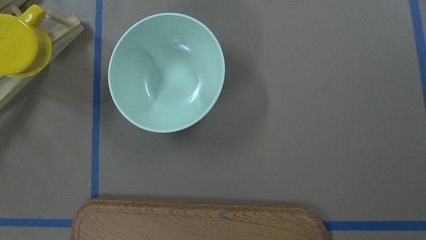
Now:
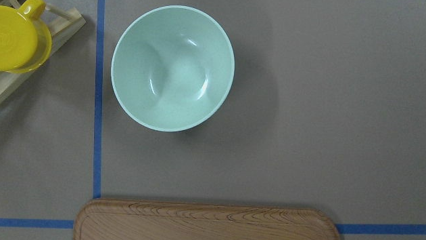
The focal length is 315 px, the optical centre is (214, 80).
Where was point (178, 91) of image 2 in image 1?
[172, 94]
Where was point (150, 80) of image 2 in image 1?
[145, 83]
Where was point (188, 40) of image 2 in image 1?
[181, 45]
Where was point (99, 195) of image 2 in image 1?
[96, 195]
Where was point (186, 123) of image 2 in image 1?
[179, 124]
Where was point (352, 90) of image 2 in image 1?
[338, 92]
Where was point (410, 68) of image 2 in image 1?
[392, 71]
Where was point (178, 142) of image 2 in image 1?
[172, 143]
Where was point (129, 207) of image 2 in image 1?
[126, 206]
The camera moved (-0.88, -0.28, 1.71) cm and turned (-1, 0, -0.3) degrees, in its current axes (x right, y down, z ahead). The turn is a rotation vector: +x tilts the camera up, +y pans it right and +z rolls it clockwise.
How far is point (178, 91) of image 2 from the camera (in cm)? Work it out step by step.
Same point in image 1: (172, 94)
Lens distortion: small
With the camera's turn undone = (172, 94) rotated by (1, 0, 0.3) degrees = (172, 88)
Shift in x = 172 - 178 = -6 px, too small to triangulate
Depth ≈ 37.8 cm
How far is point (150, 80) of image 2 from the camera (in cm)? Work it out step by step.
Same point in image 1: (145, 83)
Lens distortion: small
With the camera's turn undone = (145, 83) rotated by (1, 0, 0.3) degrees = (145, 77)
Shift in x = 145 - 150 = -5 px, too small to triangulate
Depth ≈ 37.9 cm
